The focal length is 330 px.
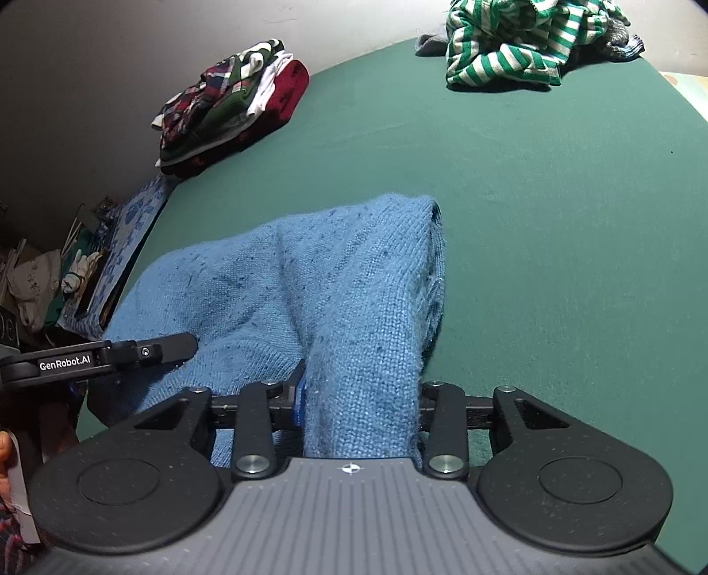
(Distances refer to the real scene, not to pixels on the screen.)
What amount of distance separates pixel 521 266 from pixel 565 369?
6.9 centimetres

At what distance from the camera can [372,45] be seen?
482mm

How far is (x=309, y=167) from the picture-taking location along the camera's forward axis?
34.4 cm

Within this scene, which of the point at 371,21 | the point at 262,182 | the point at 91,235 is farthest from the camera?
the point at 91,235

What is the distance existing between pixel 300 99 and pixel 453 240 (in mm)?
422

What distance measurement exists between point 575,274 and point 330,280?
0.463 feet

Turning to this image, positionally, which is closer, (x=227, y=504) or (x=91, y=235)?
(x=227, y=504)

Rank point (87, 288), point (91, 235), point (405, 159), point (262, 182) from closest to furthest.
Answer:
point (405, 159), point (262, 182), point (87, 288), point (91, 235)

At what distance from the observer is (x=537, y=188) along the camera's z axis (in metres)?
0.201

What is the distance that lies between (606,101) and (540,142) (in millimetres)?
108

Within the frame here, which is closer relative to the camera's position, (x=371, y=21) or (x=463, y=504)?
(x=463, y=504)

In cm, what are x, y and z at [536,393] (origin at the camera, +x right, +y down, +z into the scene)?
(9.3, 5.3, 14.3)

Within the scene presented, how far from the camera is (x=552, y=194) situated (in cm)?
19.3

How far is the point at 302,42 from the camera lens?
19.14 inches

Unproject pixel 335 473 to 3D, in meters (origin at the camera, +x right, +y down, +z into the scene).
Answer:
(-0.003, 0.035, 0.056)

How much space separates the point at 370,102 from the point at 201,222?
0.270 m

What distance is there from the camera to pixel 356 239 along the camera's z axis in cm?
14.4

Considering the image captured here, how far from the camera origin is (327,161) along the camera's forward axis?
1.099 feet

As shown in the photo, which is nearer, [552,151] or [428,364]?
[428,364]

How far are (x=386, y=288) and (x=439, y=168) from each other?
7.06 inches

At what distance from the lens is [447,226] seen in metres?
0.222

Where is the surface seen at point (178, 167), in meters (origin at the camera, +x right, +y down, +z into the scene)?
(-0.315, -0.218, 0.509)

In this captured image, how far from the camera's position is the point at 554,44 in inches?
9.13
